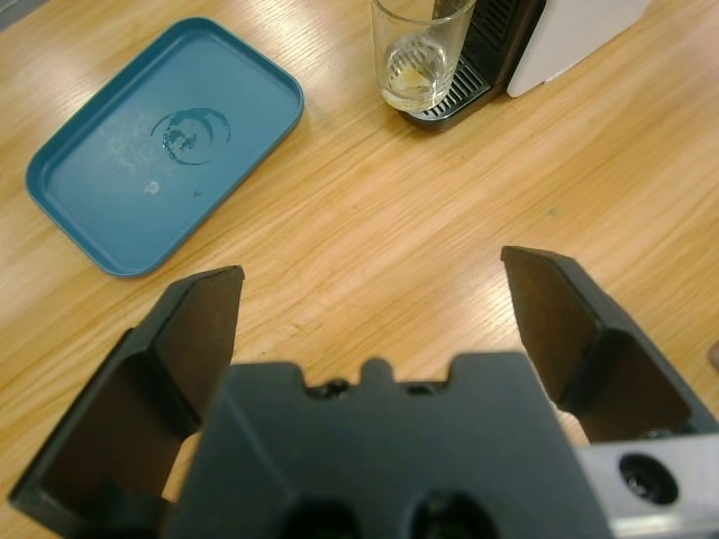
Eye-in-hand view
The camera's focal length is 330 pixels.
Could you figure out which of the point at (24, 264) and the point at (48, 34) is farther away?
a. the point at (24, 264)
b. the point at (48, 34)
b
Where along the depth axis is the point at (257, 311), counting from the camera?
a. 28.2 centimeters
b. 16.2 centimeters
a
Can you tell how far the point at (579, 338) is from the camera?
a. 7.7 centimeters
b. 16.2 centimeters
a
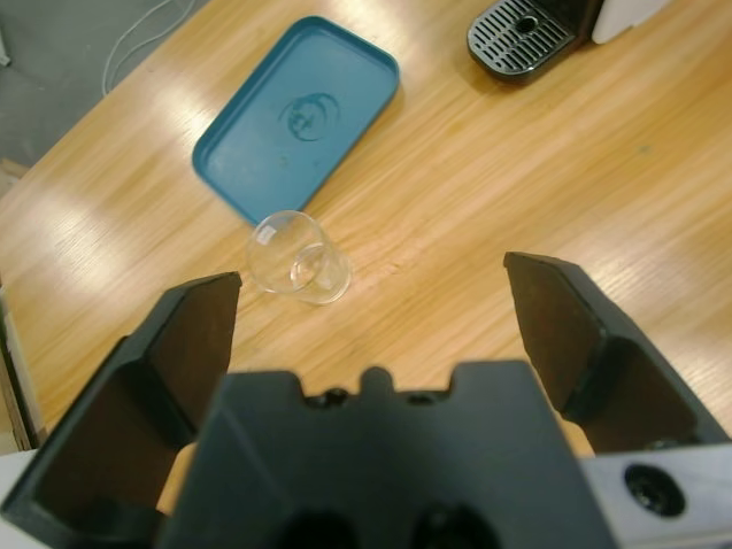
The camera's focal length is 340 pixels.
Could you figure out which of the point at (715, 47) and the point at (185, 100) is farther away?
a. the point at (185, 100)
b. the point at (715, 47)
a
Where along the depth axis is the table at (596, 171), counting from the camera?
a. 31.1 centimeters
b. 16.8 centimeters
c. 4.9 centimeters
d. 9.1 centimeters
a
Can you tell how far the point at (166, 442) is from the camera?
a. 7.9 centimeters
b. 4.6 centimeters
a
